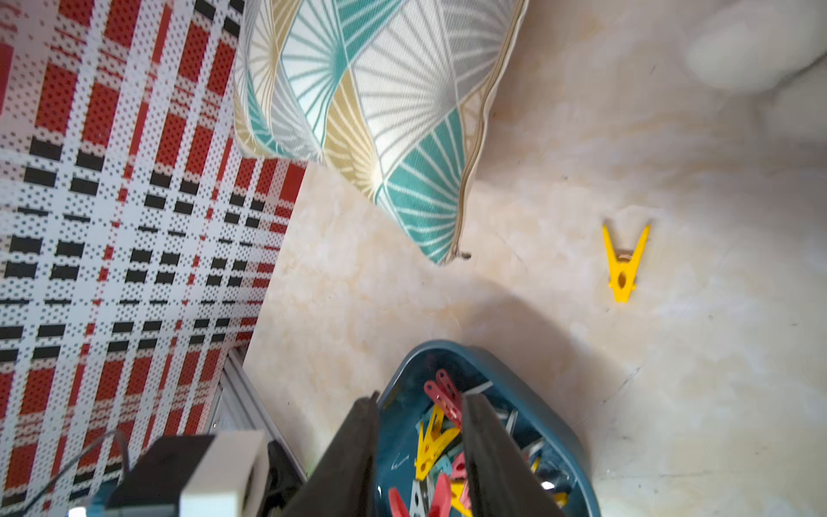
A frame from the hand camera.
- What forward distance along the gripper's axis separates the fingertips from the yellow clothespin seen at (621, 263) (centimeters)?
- I'd say 12.7 centimeters.
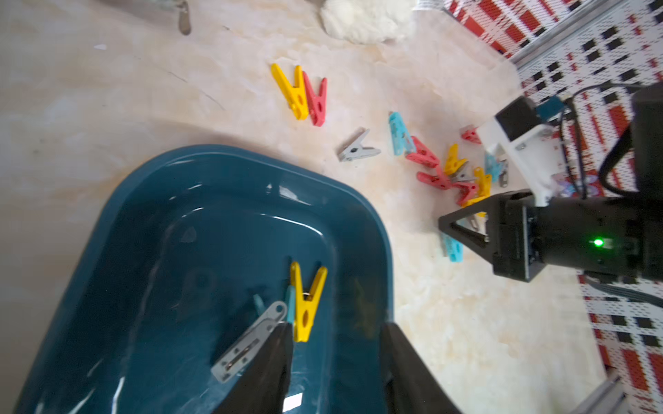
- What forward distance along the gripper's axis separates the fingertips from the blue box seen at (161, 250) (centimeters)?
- I'd say 6.2 centimeters.
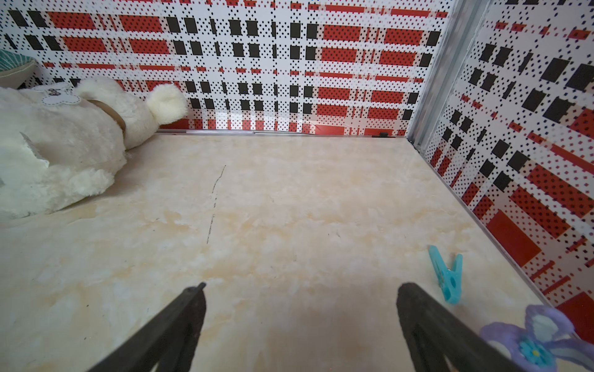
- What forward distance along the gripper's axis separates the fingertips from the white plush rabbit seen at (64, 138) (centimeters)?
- I'd say 16.5 centimeters.
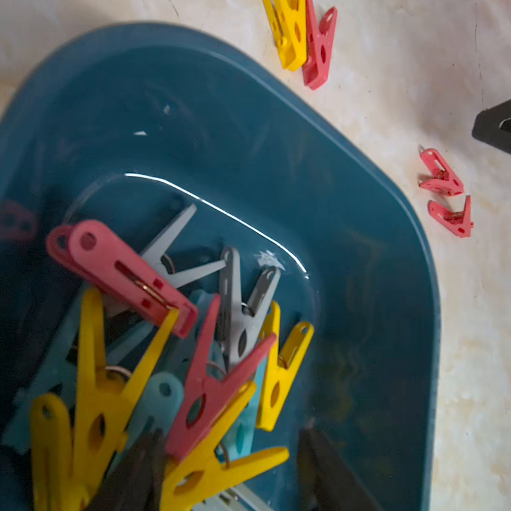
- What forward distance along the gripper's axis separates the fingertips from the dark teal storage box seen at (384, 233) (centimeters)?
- I'd say 6.9 centimeters.
